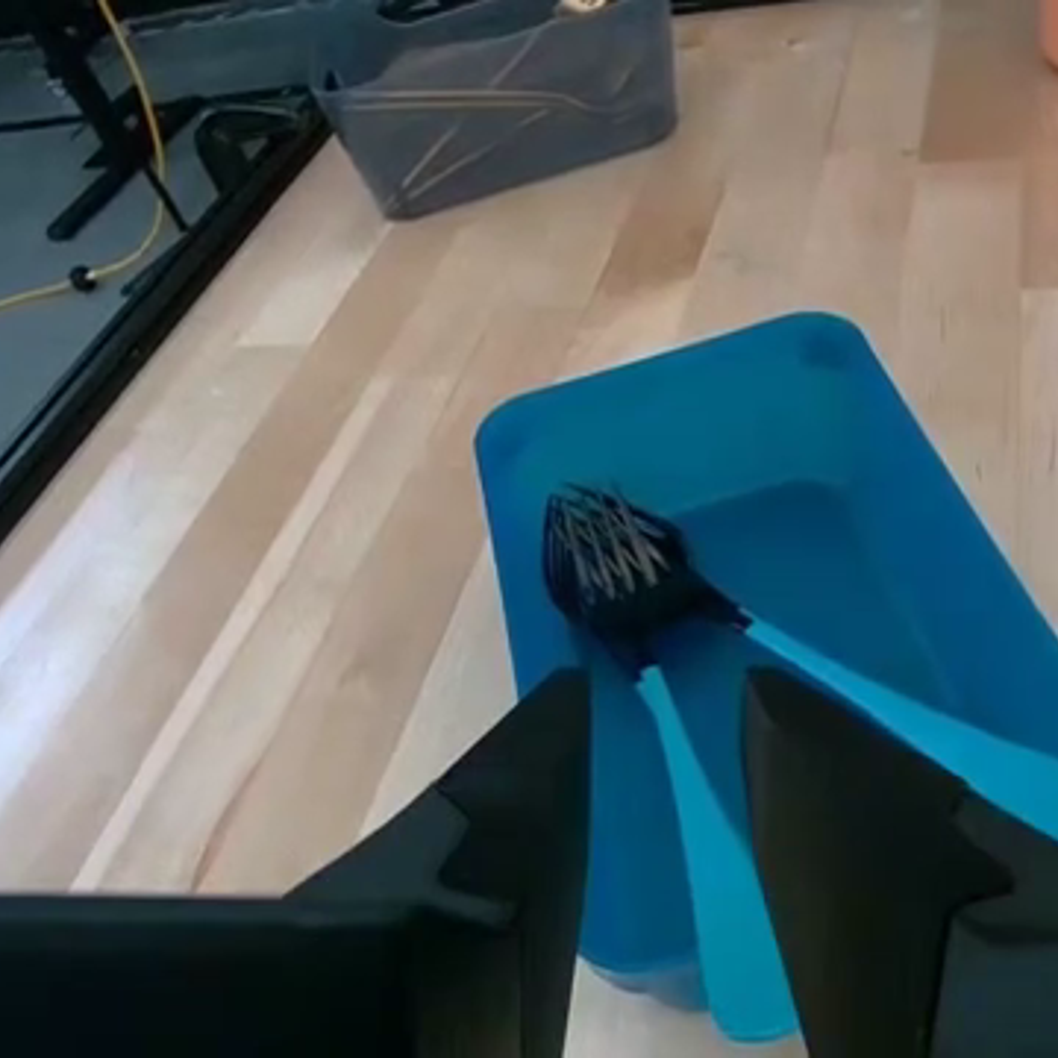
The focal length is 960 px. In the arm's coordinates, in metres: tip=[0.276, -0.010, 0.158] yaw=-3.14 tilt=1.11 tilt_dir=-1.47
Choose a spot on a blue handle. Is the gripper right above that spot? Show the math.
Blue handle: pixel (745, 974)
Spot straight below the gripper: (734, 997)
Offset right in the picture ≈ 0.002 m
Offset up in the picture ≈ 0.004 m
Picture right, in the arm's axes = (cos(yaw), sin(yaw)) = (cos(-3.14), sin(-3.14)) = (-1.000, -0.002)
Picture up, in the arm's axes = (-sin(yaw), cos(yaw)) = (0.002, -1.000)
Move = offset right * picture right + offset up * picture up = 0.002 * (-1.000, -0.002) + 0.004 * (0.002, -1.000) = (-0.002, -0.004) m
Goal = tip + move = (0.276, -0.010) + (-0.002, -0.004) = (0.274, -0.014) m
Length of the move = sqrt((-0.002)^2 + (-0.004)^2) = 0.004 m
Lined up (within 0.02 m)? 0.004 < 0.02, so yes
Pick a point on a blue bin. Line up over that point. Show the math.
Blue bin: pixel (750, 430)
Spot straight below the gripper: (734, 997)
Offset right in the picture ≈ 0.025 m
Offset up in the picture ≈ 0.194 m
Picture right, in the arm's axes = (cos(yaw), sin(yaw)) = (cos(-3.14), sin(-3.14)) = (-1.000, -0.002)
Picture up, in the arm's axes = (-sin(yaw), cos(yaw)) = (0.002, -1.000)
Move = offset right * picture right + offset up * picture up = 0.025 * (-1.000, -0.002) + 0.194 * (0.002, -1.000) = (-0.025, -0.194) m
Goal = tip + move = (0.276, -0.010) + (-0.025, -0.194) = (0.251, -0.204) m
Length of the move = sqrt((-0.025)^2 + (-0.194)^2) = 0.196 m
Lined up before the move (within 0.02 m)? 0.196 >= 0.02, so no
